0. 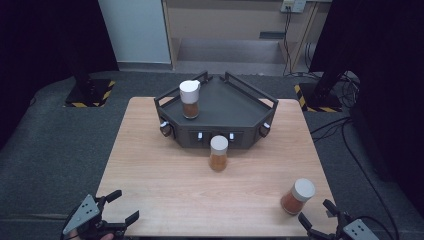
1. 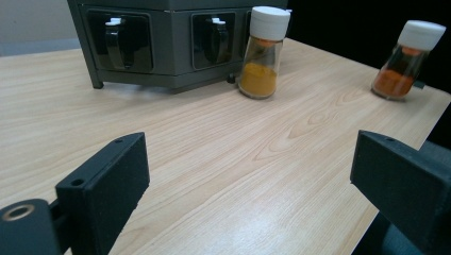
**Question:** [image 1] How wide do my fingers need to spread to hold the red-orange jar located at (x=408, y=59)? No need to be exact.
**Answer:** about 0.06 m

